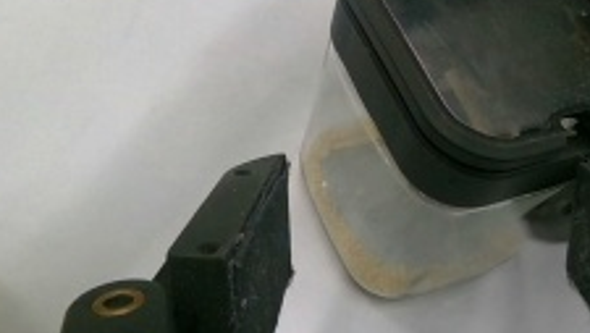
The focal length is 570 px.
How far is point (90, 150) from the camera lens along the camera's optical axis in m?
0.207

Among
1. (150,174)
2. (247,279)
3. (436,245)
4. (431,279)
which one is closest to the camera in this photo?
(247,279)

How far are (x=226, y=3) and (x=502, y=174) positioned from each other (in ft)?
0.555

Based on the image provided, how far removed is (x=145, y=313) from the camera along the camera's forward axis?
0.070m

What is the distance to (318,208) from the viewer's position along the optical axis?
199 millimetres

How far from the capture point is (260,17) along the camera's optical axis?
25.6cm

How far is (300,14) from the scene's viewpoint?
0.857 feet

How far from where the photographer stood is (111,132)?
0.697 feet

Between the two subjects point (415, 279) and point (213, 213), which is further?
point (415, 279)

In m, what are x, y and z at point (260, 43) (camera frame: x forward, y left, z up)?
(0.247, 0.013, 0.052)

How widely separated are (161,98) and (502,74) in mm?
135

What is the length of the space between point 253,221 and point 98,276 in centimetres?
11.5

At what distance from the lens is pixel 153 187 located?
0.666 ft

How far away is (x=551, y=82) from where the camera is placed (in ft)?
0.436

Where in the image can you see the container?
[397, 205]

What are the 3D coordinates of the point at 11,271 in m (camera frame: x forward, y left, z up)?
(0.181, 0.083, -0.032)

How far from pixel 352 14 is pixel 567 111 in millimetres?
59

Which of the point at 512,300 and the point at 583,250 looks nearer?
the point at 583,250
